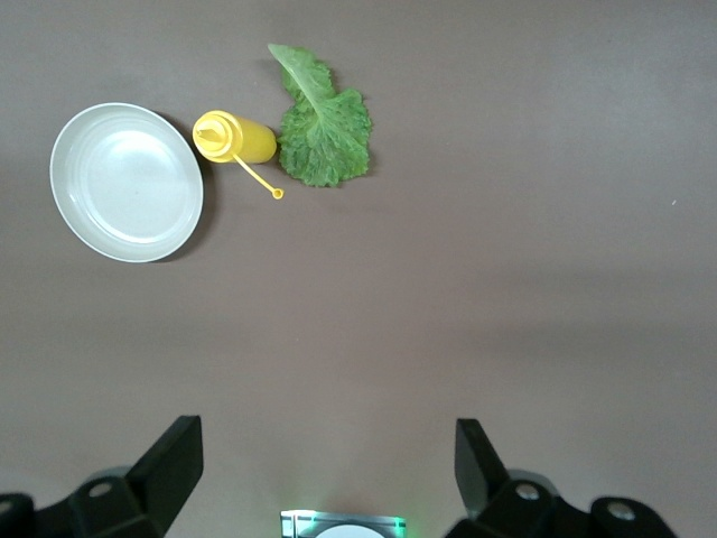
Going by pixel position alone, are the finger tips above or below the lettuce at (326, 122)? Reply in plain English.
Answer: In the shot, the finger tips are below the lettuce at (326, 122).
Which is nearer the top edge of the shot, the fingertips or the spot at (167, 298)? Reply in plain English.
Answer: The spot at (167, 298) is closer to the top edge than the fingertips.
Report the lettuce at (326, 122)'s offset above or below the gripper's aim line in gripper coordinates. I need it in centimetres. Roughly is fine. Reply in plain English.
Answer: The up/down move of the end effector in its own frame that lines it up with the lettuce at (326, 122) is 19 cm up.
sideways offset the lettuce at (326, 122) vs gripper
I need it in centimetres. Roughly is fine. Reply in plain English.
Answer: In the left-right direction, the lettuce at (326, 122) is displaced from the claw by 3 cm left.
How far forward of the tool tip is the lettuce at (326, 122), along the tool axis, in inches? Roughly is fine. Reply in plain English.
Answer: The gripper's remaining advance to be level with the lettuce at (326, 122) is 15 in.
